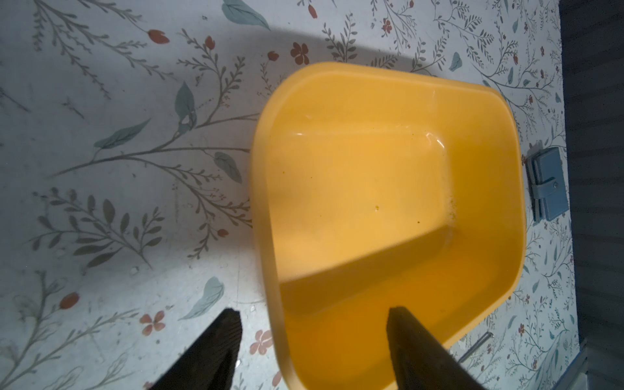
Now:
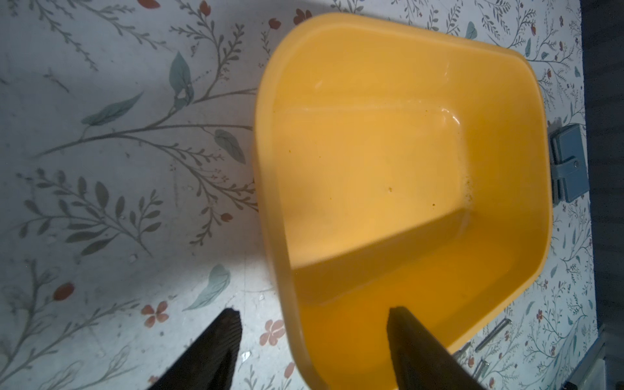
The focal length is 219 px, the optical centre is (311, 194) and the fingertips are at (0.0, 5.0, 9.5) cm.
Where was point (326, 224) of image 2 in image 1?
[315, 240]
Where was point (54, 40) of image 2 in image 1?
[73, 72]
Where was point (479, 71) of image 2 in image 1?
[459, 103]
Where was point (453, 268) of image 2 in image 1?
[434, 283]
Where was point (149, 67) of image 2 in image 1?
[157, 96]
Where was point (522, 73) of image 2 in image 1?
[499, 108]
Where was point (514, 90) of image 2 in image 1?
[491, 122]
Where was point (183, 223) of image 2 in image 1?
[182, 237]
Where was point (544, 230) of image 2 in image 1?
[518, 247]
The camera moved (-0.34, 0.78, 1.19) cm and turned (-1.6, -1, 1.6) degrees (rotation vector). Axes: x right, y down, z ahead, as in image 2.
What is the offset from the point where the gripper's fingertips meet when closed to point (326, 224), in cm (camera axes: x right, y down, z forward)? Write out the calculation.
Match in image 1: (315, 240)
Lens distortion: small
With the camera's turn undone = (315, 240) rotated by (1.6, 1, -1.6) degrees = (320, 233)
Parallax in y = 233 - 224 = 9 px, too small to triangulate
Depth by eye ≈ 15.5 cm
Right of the camera ≈ 1.0 cm
Down from the camera ≈ 1.9 cm
Offset = (right, down, depth) - fingertips = (1.0, 1.9, 15.5) - (0.0, 5.0, 9.5) = (1.0, -3.1, 6.0) cm
Between the fingers? no
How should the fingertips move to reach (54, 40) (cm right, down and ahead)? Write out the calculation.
Match in image 1: (73, 72)
Lens distortion: small
With the camera's turn undone = (73, 72) rotated by (1.6, 1, -1.6) degrees = (74, 73)
Parallax in y = 73 - 40 = 33 px
Pixels from centre = 73 - 194 = -121 px
Depth = (focal length · move down - pixels from centre · move ahead) / parallax = (219 · 0.78 - (-121) · 1.19) / 33 = (170.82 - (-143.99)) / 33 = 314.81 / 33 = 9.5 cm
Right of the camera ≈ -11.2 cm
Down from the camera ≈ -6.3 cm
Offset = (right, down, depth) - fingertips = (-11.2, -6.3, 9.5) - (0.0, 5.0, 9.5) = (-11.2, -11.3, 0.0) cm
Between the fingers? no
